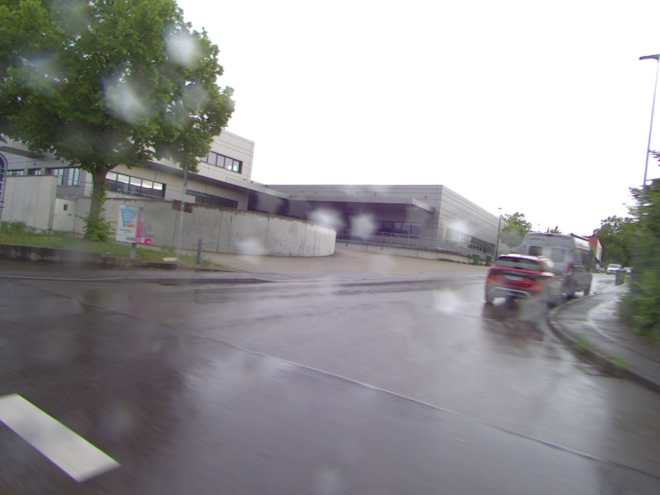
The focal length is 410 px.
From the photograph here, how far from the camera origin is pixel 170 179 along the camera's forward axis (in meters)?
36.6

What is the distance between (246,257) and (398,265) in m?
10.2

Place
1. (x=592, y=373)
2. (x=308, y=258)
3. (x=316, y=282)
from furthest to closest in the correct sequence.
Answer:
(x=308, y=258) > (x=316, y=282) > (x=592, y=373)

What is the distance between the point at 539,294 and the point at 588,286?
9.26 meters

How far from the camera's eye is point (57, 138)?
525 inches

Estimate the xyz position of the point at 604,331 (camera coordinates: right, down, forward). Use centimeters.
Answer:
(606, 177, 868)

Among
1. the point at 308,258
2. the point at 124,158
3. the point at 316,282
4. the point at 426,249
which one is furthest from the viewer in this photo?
the point at 426,249

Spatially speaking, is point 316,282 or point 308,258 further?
point 308,258

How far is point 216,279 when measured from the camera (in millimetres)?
11486

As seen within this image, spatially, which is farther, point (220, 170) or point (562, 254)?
point (220, 170)

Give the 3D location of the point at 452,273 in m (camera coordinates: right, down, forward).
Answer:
(8.05, 1.62, 26.25)

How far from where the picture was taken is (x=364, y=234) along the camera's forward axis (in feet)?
147

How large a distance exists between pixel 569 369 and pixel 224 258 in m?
15.9

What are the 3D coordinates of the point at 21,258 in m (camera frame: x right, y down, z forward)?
(-7.97, 0.30, 10.91)

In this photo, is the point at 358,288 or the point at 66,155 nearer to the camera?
the point at 358,288

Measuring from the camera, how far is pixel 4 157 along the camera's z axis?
12835 millimetres

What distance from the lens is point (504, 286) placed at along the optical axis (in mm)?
11584

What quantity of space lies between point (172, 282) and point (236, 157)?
1317 inches

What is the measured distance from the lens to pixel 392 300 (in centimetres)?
1089

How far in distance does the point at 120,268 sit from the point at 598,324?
12.4 m

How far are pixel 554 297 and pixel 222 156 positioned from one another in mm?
35182

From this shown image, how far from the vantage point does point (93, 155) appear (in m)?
13.9

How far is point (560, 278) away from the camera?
12.8 m
